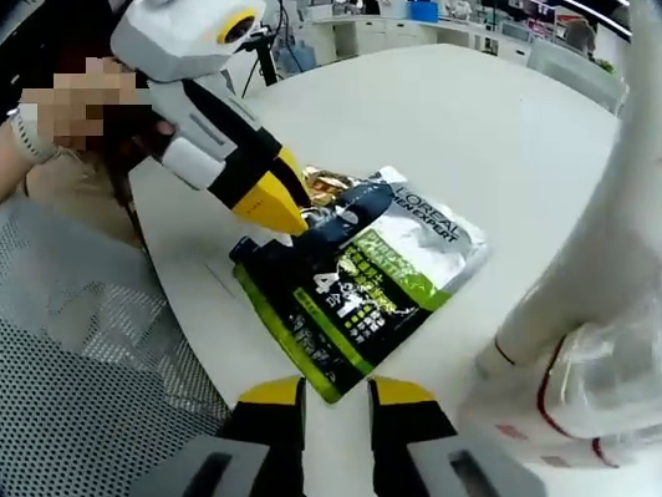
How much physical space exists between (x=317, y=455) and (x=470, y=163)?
10.65 inches

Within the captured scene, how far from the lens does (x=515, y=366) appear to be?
3.08 inches

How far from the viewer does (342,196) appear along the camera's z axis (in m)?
0.212

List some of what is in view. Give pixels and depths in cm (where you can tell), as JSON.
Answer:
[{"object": "grey mesh chair", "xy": [56, 375]}, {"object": "sachet", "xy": [361, 280], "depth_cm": 16.2}, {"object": "tube", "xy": [651, 212]}, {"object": "clear bottle", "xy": [615, 380]}]

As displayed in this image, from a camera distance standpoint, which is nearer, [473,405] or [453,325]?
[473,405]

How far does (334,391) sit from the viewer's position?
124mm

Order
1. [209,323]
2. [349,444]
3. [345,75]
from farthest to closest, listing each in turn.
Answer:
[345,75] → [209,323] → [349,444]

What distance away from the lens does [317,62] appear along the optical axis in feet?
9.684

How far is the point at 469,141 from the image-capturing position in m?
0.252

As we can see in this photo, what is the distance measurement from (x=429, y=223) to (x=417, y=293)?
59 mm

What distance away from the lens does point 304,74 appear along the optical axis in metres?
0.495

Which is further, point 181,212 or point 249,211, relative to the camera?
point 181,212

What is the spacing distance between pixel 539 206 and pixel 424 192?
11.5 centimetres

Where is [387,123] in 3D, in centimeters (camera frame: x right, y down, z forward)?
(6.8, -15.3, 29.0)

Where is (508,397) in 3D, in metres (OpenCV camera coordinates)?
(0.061, 0.051, 0.064)

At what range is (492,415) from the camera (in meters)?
0.071

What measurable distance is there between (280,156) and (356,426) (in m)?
0.176

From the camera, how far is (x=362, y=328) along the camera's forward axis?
0.469 ft
